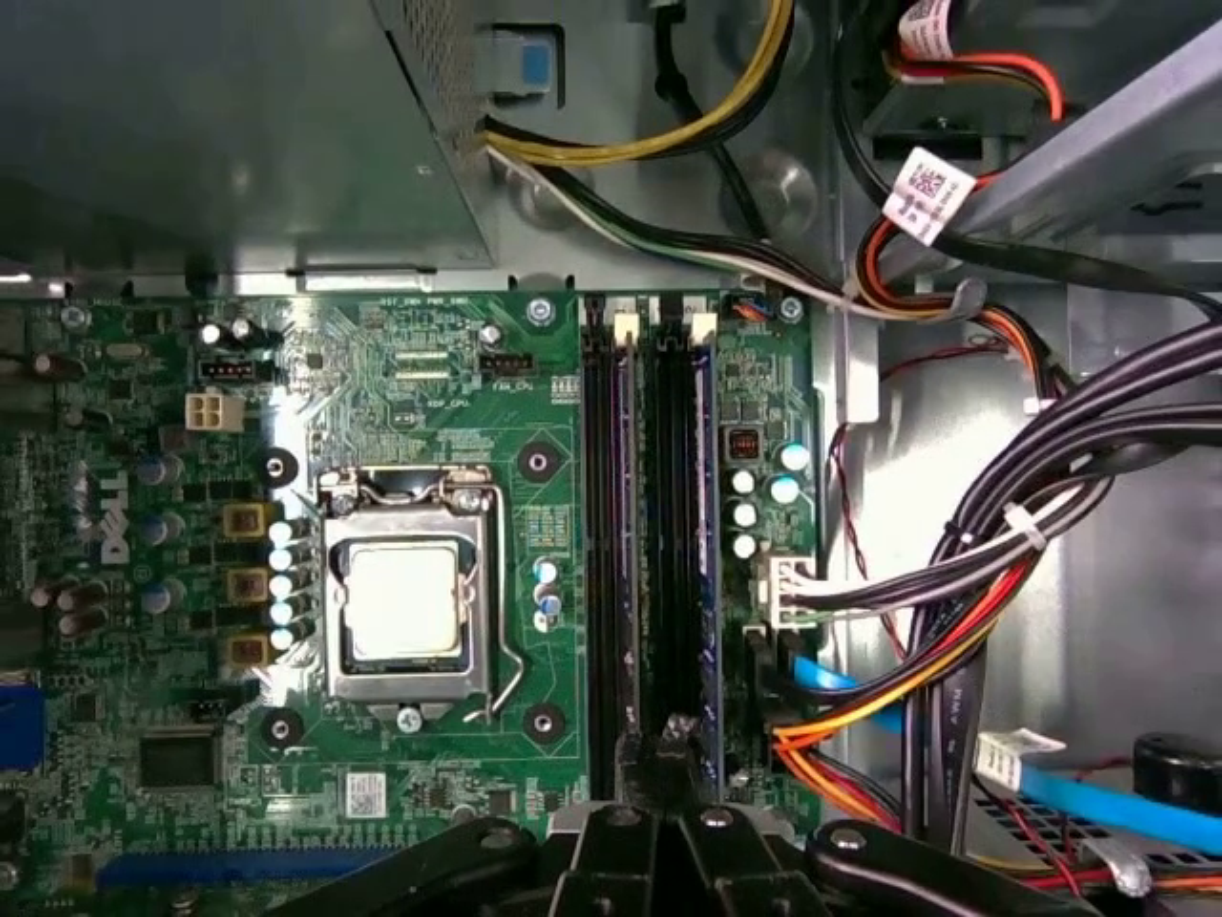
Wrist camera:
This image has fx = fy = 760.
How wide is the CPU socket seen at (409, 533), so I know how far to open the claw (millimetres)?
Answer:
46 millimetres
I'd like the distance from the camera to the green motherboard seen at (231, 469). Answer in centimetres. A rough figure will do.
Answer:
22 centimetres
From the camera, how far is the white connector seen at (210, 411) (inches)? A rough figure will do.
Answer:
8 inches
